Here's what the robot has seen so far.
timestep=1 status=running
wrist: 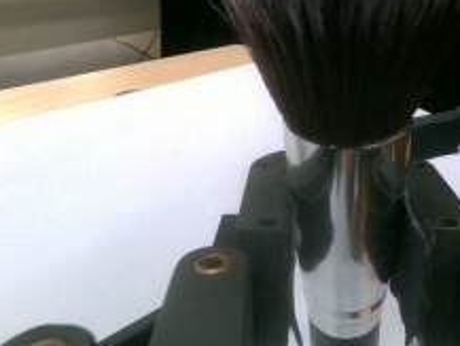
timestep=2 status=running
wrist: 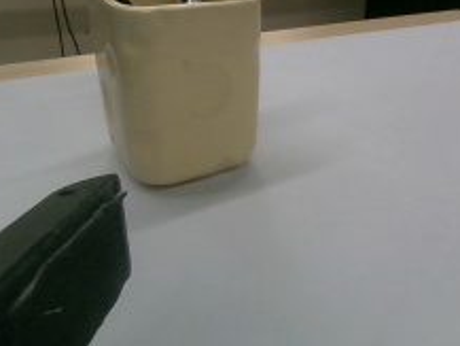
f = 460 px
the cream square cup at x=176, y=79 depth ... 24.5 cm
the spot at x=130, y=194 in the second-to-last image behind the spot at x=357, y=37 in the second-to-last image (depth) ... 28.8 cm
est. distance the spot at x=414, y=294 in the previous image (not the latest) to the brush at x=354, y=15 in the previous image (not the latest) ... 4.9 cm
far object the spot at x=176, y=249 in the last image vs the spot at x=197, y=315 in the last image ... the spot at x=176, y=249 in the last image
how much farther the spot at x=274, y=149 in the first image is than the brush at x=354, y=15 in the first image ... 36.4 cm
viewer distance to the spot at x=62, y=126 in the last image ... 35.3 cm
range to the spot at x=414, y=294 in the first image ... 7.9 cm
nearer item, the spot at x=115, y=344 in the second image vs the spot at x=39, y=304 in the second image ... the spot at x=39, y=304 in the second image
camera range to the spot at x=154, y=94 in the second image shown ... 24.6 cm
